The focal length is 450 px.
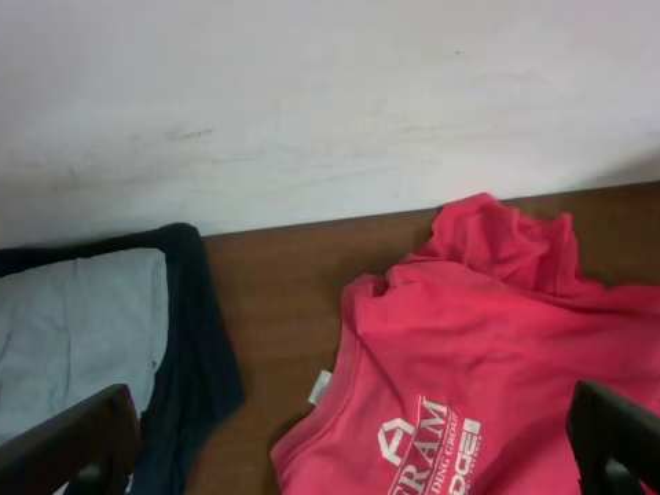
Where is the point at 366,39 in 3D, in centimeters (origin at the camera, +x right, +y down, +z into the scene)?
(2.6, -14.5, 30.8)

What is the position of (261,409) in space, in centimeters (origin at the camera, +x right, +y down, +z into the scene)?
(-6.6, 15.9, 44.2)

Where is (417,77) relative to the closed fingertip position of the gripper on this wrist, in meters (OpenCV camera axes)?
(0.064, -0.166, 0.249)

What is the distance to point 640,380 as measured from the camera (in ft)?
1.388

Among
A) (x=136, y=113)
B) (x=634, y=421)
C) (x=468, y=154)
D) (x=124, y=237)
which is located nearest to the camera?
(x=634, y=421)

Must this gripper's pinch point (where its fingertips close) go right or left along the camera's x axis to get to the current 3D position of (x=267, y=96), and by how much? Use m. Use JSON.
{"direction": "left", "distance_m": 0.052}

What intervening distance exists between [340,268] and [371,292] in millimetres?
58

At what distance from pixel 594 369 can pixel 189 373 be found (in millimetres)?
401

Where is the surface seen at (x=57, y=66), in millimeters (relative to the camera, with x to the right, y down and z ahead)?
(-180, -120, 304)

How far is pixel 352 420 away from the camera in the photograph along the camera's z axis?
43.0 cm

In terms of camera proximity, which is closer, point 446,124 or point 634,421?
point 634,421

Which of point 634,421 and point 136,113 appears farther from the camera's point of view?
point 136,113

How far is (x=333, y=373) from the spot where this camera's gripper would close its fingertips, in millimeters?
364

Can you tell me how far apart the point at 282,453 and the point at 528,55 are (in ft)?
1.324

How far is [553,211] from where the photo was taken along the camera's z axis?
20.64 inches

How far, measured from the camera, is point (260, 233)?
0.529 metres

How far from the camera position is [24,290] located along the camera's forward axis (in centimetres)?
40.5

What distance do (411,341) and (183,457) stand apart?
0.779 ft

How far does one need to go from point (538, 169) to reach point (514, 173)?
1.02 inches

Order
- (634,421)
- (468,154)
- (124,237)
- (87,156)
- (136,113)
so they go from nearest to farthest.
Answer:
(634,421) < (136,113) < (87,156) < (468,154) < (124,237)

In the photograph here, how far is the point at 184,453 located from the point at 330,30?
0.374 meters

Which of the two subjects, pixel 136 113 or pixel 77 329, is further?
pixel 77 329

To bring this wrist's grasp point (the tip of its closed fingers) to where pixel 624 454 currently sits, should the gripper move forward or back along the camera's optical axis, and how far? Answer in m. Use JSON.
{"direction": "back", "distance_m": 0.022}

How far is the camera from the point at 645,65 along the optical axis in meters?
0.355

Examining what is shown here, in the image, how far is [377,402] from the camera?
434 millimetres

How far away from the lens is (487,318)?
0.450 m

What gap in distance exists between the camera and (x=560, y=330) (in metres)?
0.447
